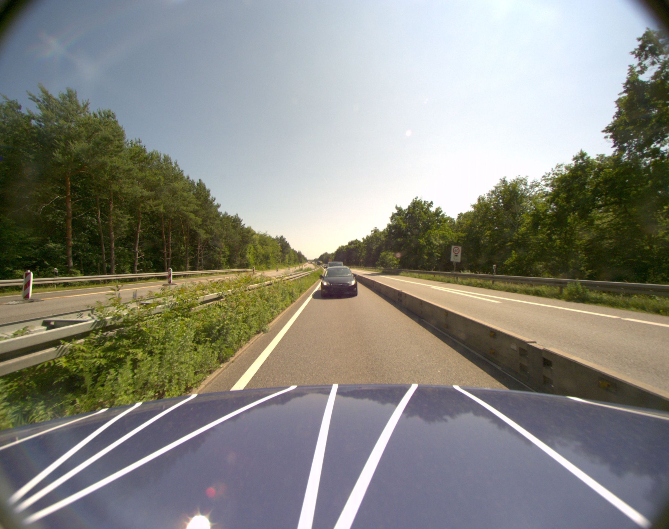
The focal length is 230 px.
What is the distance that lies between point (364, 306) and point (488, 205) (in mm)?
33840

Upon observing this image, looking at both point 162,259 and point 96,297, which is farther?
point 162,259

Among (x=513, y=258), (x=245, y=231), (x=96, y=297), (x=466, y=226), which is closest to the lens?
(x=96, y=297)

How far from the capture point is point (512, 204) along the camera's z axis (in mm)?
30777

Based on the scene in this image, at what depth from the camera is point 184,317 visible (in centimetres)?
416

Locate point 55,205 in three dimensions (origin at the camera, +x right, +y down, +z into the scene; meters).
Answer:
(-23.70, -5.19, 19.86)

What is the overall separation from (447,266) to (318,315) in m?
35.0

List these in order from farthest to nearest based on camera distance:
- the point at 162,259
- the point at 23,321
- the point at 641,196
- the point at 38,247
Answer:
1. the point at 162,259
2. the point at 38,247
3. the point at 641,196
4. the point at 23,321

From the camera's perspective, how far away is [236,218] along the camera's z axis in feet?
170

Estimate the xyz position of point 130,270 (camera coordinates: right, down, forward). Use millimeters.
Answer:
(-23353, 406, 26779)

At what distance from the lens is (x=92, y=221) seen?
877 inches

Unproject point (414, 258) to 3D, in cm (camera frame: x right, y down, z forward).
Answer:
(1128, -122, 3379)

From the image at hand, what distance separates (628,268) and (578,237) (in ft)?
21.0

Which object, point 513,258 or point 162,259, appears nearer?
point 513,258

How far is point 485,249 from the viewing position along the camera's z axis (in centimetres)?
2971

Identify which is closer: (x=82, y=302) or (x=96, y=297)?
(x=82, y=302)

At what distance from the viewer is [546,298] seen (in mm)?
9751

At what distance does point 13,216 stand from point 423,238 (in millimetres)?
43337

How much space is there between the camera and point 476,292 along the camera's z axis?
42.1 ft

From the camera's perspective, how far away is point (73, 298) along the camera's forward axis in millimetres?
11218

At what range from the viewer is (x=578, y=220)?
2236cm

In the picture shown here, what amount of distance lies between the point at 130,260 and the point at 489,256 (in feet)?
142

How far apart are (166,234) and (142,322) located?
3944cm
